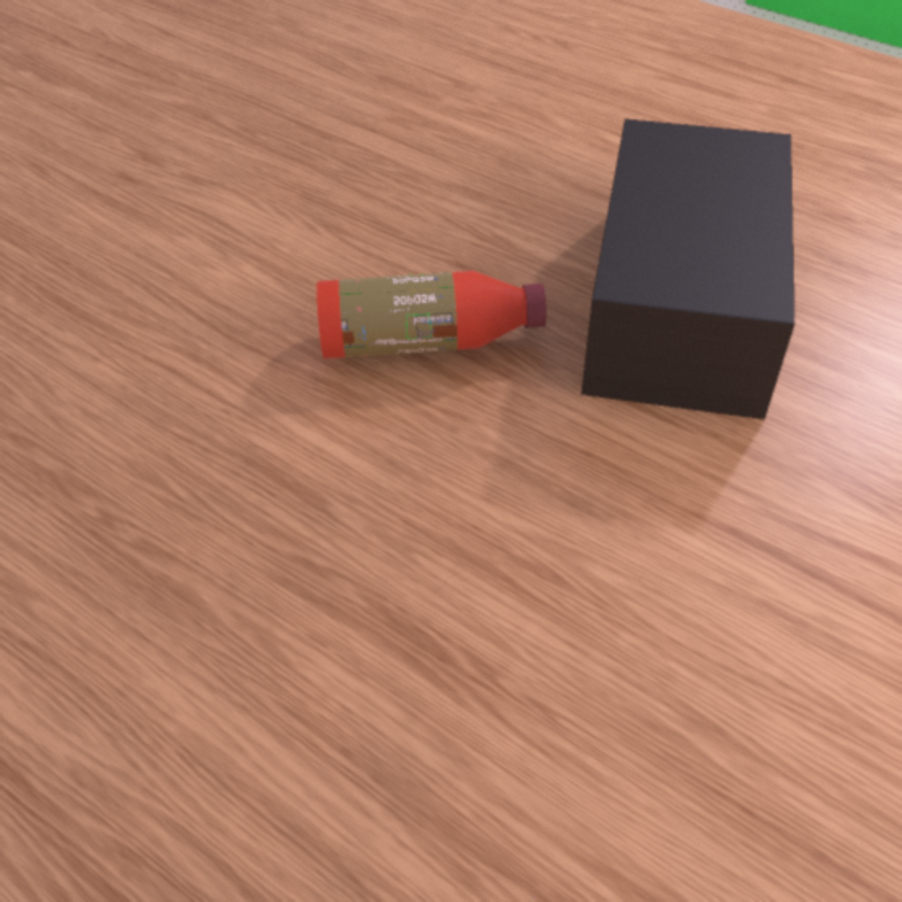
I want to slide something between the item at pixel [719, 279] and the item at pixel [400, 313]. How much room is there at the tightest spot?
about 1.2 in
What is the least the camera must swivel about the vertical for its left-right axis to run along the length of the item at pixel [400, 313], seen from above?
about 5 degrees
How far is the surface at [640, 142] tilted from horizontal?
about 0 degrees
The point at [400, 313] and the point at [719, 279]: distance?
about 8.0 in
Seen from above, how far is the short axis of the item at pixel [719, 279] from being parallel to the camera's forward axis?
about 78 degrees
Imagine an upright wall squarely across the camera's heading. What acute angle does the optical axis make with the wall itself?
about 41 degrees
